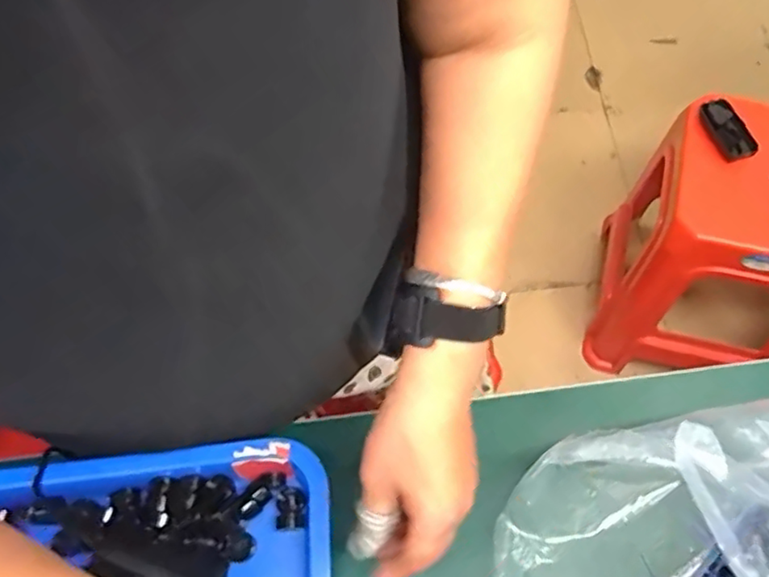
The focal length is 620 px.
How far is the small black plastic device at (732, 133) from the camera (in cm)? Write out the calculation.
Endpoints: (707, 100), (745, 159)
Real size ≈ 10.9 cm
Size in the image = √((745 - 707)² + (159 - 100)²) = 70 px
Depth = focal length · real size / size in the image = 620 · 10.9 / 70 = 96.5 cm
